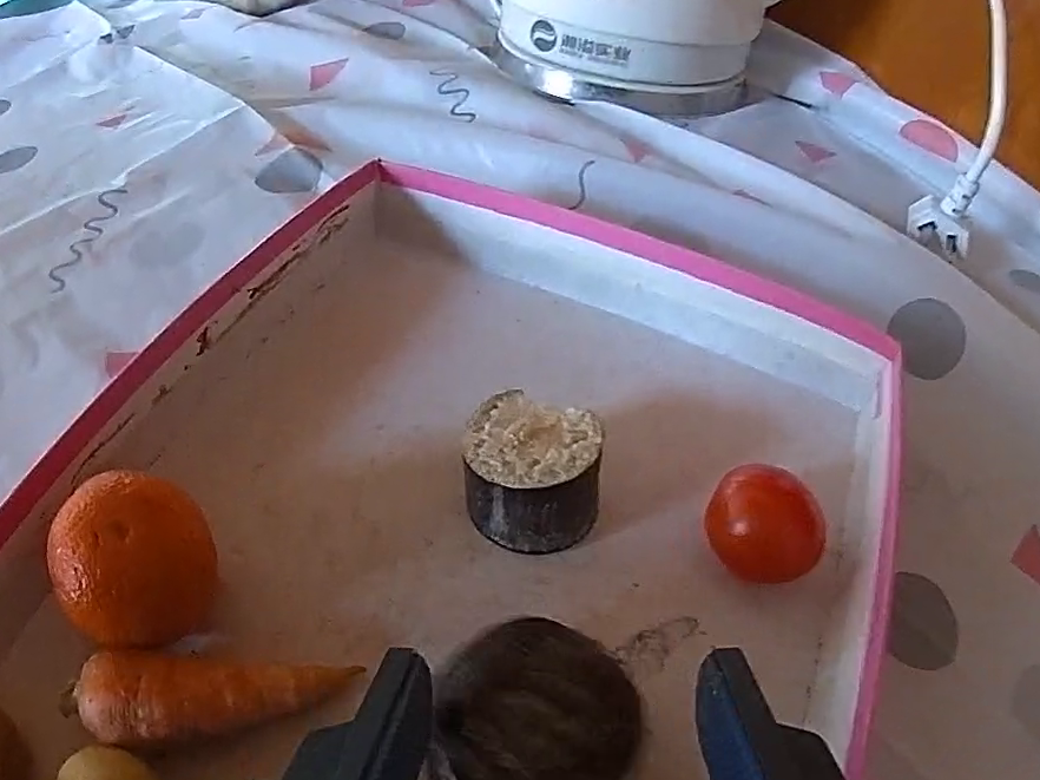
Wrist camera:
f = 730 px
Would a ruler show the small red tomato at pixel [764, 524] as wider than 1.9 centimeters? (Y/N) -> Y
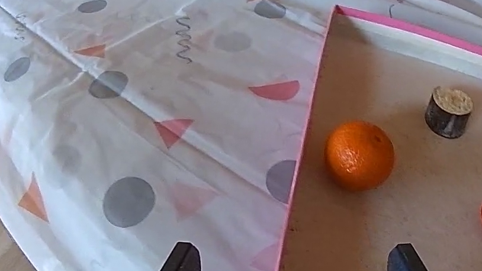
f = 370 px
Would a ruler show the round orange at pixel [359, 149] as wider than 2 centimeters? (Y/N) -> Y
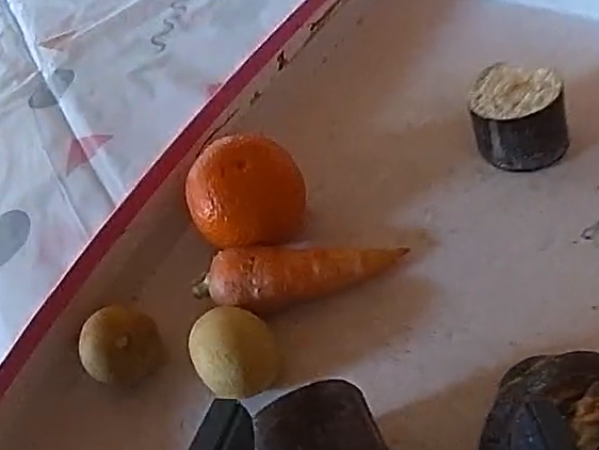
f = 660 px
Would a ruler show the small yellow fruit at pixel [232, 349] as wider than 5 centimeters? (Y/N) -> N
